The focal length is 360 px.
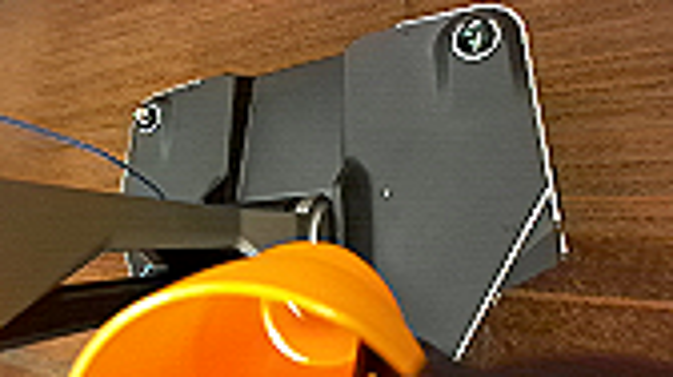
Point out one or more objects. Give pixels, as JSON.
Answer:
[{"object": "orange bowl", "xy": [254, 326]}]

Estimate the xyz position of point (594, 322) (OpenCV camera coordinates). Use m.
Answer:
(0.417, 0.217, 0.581)

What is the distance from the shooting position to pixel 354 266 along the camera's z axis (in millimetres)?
136

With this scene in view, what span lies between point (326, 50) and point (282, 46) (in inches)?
4.70

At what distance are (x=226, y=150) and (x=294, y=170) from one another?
117mm

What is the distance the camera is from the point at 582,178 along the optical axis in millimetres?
598

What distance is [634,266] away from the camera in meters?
0.573

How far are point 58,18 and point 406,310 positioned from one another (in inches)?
50.94

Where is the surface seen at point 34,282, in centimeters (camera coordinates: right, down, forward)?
(-15.6, 4.9, 18.7)

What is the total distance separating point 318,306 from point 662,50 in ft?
2.273

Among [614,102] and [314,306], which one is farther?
[614,102]

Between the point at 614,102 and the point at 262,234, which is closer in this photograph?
the point at 262,234

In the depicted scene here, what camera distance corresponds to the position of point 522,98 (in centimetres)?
41.0

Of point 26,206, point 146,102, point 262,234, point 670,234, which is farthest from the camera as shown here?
point 146,102

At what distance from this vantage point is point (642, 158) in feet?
1.820

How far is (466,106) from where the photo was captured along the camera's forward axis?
432 millimetres

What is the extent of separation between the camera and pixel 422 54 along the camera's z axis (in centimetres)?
46.6

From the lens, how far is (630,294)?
57.2 cm
